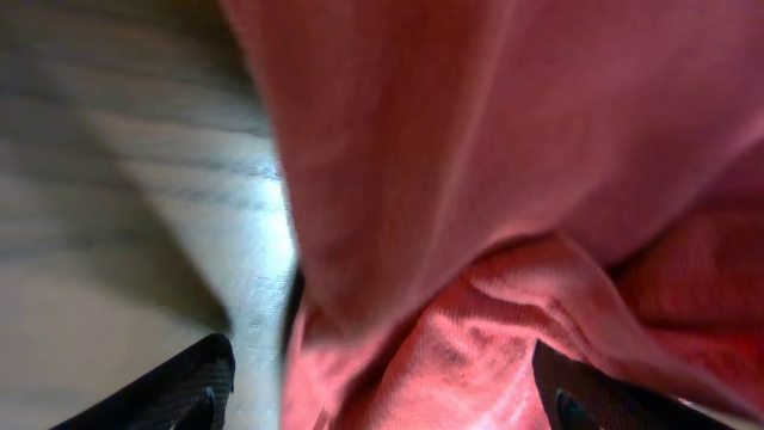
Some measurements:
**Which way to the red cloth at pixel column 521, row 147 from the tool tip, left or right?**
right

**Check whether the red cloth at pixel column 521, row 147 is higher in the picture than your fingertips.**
yes

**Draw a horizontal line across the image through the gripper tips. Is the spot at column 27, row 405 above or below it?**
below

